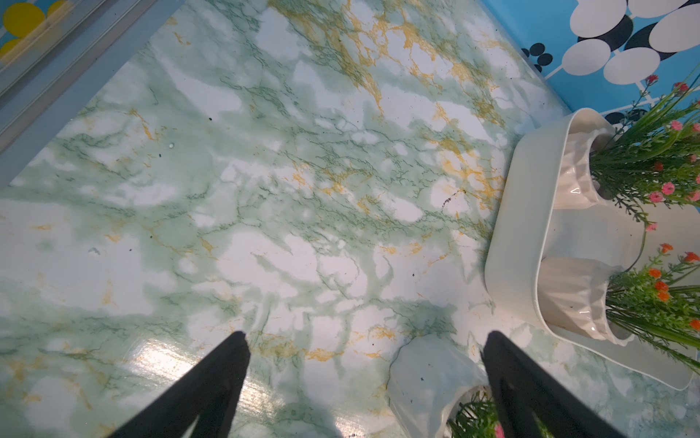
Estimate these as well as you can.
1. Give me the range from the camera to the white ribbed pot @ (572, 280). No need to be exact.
0.29 metres
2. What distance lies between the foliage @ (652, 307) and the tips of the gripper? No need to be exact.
0.32 metres
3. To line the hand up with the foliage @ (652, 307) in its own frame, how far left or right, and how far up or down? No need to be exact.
right: 0.29 metres; down: 0.10 metres
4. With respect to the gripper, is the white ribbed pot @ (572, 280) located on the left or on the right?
right
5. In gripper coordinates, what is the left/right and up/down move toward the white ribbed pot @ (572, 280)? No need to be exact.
right: 0.25 metres; down: 0.12 metres
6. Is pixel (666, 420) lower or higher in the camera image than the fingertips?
lower
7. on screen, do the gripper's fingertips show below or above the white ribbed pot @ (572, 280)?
below
